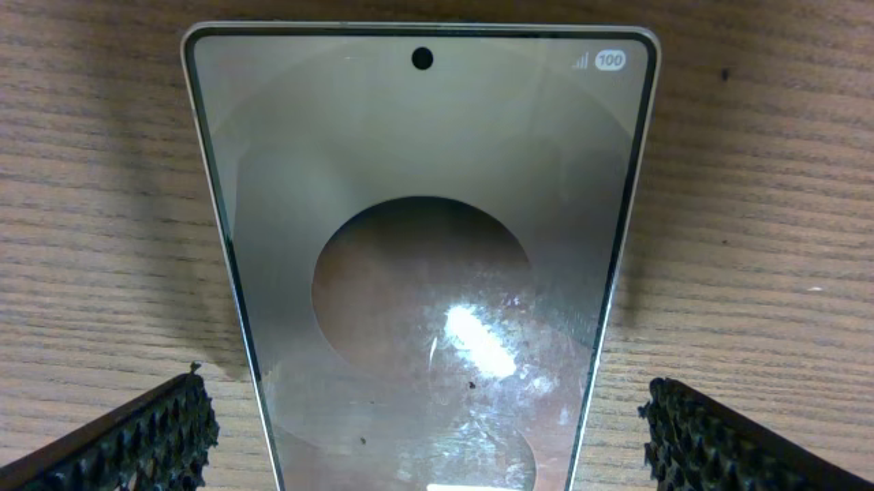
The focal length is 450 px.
<question>In the image from the wrist camera, what shift lines the gripper up on the phone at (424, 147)? [cm] Roughly is fine.</question>
<answer>left 0 / up 5</answer>
<question>Robot self-check: advance 2 cm in gripper direction; still short of the phone?</question>
<answer>no</answer>
